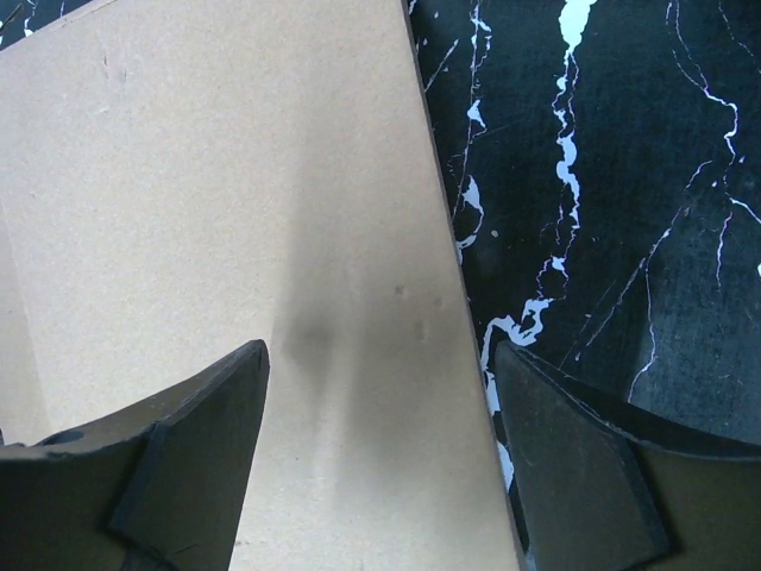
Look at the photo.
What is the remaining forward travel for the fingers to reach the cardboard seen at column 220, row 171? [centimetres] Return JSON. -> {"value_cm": 7.1}
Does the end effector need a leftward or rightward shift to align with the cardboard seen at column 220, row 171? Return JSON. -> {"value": "left"}
